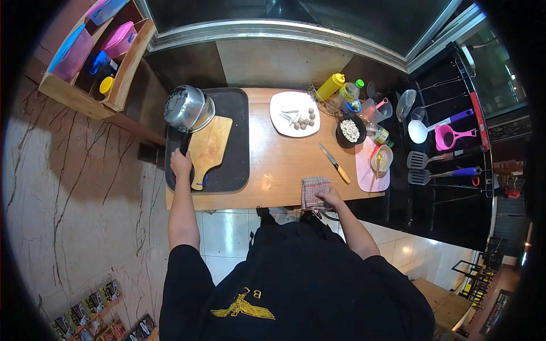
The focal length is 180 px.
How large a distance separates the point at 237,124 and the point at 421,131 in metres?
0.758

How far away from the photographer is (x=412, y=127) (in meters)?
0.495

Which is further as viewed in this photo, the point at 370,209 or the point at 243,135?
the point at 370,209

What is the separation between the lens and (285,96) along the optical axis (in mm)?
722

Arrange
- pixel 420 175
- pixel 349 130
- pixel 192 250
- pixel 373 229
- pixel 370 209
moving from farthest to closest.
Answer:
pixel 373 229
pixel 370 209
pixel 349 130
pixel 420 175
pixel 192 250

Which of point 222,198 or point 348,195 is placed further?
point 348,195

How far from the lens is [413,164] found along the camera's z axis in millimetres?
511

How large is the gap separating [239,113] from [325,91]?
396mm

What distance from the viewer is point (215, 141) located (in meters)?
0.646

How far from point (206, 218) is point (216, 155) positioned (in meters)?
0.867

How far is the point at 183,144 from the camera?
598 mm

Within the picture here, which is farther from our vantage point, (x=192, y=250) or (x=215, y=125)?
(x=215, y=125)

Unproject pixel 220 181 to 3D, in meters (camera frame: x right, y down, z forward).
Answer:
(-0.193, 0.012, 0.653)

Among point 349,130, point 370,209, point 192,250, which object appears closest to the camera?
point 192,250

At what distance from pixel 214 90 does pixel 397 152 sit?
0.902m

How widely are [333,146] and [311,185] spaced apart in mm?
223

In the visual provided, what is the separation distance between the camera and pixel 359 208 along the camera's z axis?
1.046 meters

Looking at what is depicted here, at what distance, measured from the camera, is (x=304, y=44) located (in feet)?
1.523

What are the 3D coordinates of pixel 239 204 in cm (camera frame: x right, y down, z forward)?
(-12.2, 10.4, 68.0)

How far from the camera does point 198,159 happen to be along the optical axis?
2.059 ft

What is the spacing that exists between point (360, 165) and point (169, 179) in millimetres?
860

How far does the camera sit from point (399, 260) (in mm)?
1419

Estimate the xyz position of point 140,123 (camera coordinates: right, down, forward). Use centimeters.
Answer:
(-50.9, -21.6, 51.9)
